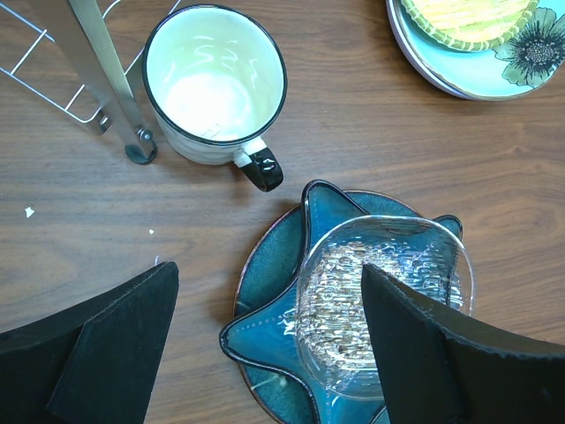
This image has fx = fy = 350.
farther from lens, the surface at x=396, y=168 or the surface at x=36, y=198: The surface at x=396, y=168
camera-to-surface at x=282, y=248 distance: 0.282 m
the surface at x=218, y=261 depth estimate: 0.288 m
